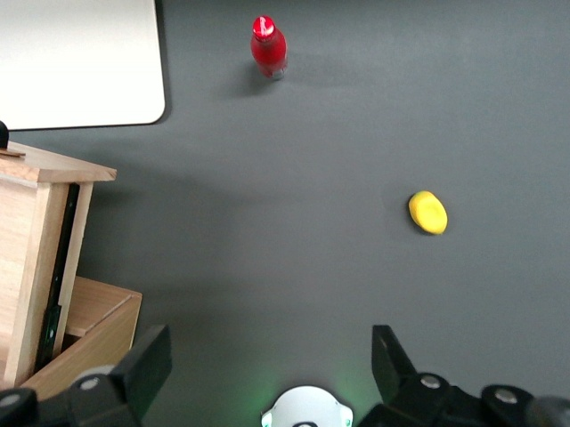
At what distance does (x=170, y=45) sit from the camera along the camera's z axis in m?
0.60

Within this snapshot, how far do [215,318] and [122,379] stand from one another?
1.989ft

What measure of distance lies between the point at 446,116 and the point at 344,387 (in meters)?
0.57

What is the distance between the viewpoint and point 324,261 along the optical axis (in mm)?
662

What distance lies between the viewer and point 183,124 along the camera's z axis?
2.034 feet

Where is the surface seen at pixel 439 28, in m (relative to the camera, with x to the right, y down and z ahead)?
(0.262, -0.325, 0.592)

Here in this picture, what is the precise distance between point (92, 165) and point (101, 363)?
33.8 centimetres

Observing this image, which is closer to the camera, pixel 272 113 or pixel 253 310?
pixel 272 113

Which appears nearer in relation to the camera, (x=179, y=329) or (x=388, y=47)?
(x=388, y=47)

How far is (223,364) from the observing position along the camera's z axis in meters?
0.70

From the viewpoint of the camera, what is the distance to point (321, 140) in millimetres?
625

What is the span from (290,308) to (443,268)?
309 mm

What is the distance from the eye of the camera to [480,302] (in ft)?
2.22

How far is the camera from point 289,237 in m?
0.66

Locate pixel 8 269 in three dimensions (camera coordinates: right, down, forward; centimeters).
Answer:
(-36.5, 7.2, 44.2)

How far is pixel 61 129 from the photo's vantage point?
0.62m

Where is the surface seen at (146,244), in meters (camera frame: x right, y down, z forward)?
(-0.274, 0.058, 0.658)

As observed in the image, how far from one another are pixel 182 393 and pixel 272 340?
0.23 m

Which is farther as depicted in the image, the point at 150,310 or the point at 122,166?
the point at 150,310

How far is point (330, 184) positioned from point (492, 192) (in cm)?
30.6

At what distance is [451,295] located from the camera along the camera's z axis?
675mm
